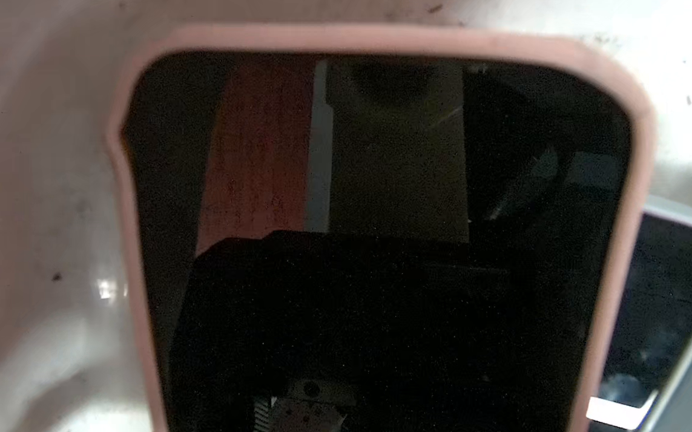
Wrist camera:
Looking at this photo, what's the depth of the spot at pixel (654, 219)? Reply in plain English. Approximately 0.081 meters.
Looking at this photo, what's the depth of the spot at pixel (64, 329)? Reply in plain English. Approximately 0.087 meters.
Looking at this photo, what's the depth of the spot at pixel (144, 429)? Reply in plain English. Approximately 0.106 meters.
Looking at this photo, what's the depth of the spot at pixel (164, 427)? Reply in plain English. Approximately 0.075 meters.
